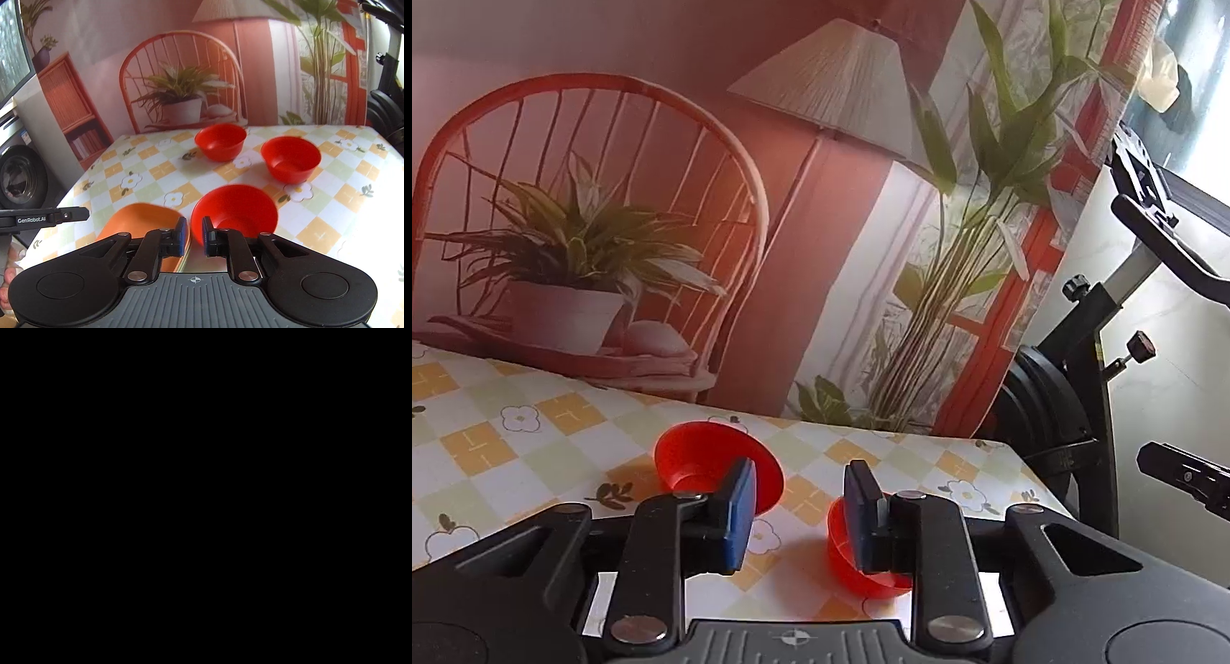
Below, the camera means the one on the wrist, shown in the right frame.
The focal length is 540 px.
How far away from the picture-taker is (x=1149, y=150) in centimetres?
121.9

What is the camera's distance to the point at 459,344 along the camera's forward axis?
0.542 m

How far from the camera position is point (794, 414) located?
80.4 cm

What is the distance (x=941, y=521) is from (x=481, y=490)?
0.423 metres

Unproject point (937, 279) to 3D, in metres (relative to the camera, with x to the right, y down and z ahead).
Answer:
(0.170, -0.076, 0.769)

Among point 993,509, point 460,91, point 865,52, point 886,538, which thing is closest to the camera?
point 886,538

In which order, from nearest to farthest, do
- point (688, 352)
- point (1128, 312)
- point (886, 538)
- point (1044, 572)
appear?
point (1044, 572), point (886, 538), point (688, 352), point (1128, 312)

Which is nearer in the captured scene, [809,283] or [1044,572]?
[1044,572]

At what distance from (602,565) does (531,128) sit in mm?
484

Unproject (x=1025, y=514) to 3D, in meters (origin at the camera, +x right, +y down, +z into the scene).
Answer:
(0.040, 0.035, 0.094)

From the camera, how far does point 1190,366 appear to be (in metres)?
0.963

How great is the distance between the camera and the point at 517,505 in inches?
14.86

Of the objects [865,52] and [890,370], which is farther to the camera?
[890,370]

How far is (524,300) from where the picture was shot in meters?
0.554

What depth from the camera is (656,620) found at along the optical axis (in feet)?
0.194

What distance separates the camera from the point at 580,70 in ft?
1.387

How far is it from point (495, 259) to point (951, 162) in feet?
1.863

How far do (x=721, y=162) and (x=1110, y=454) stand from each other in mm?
795

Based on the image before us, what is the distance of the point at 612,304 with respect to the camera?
0.606m

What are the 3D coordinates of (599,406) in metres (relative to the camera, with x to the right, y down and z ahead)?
(-0.233, 0.077, 0.531)

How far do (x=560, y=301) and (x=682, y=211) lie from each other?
0.591 ft

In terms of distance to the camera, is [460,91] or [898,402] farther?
[898,402]

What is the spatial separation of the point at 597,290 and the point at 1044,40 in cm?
66.5
